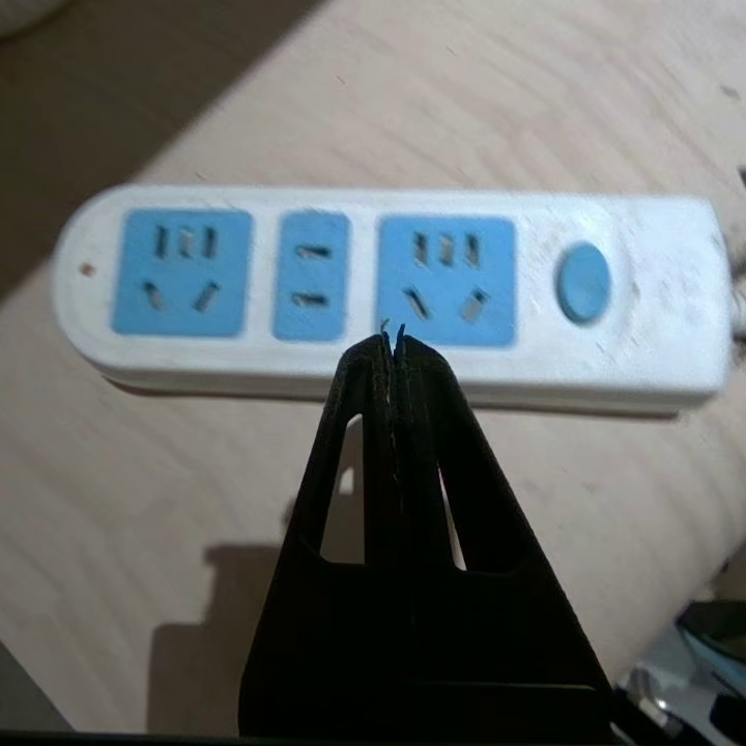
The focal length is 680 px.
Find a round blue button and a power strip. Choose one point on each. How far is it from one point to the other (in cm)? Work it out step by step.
Round blue button: at (581, 273), depth: about 17.4 cm
Power strip: at (227, 281), depth: about 18.8 cm
Difference in the image plane: about 9.3 cm
Depth difference = 18.8 - 17.4 = 1.4 cm
Distance = sqrt(difference in the image plane^2 + depth difference^2) = sqrt(9.3^2 + 1.4^2) = 9.4 cm
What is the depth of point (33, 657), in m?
0.207
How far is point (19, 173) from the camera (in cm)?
23.9
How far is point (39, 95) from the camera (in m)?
0.245
